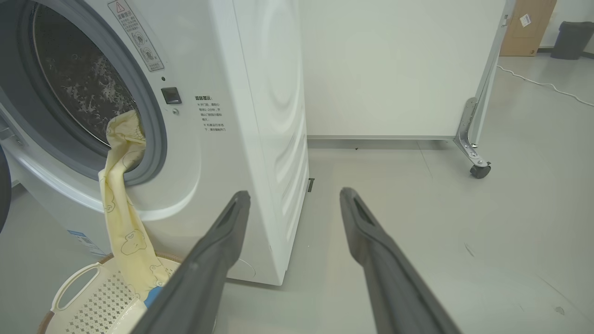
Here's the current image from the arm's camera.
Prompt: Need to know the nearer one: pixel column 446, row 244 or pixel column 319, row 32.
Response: pixel column 446, row 244

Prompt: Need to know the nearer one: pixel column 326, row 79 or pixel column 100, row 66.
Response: pixel column 100, row 66

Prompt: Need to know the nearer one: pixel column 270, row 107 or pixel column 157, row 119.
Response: pixel column 157, row 119

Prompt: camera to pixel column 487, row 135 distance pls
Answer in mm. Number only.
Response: 1026

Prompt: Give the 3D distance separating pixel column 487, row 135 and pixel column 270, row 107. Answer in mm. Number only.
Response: 1115

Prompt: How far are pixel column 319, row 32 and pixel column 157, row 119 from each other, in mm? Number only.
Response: 638

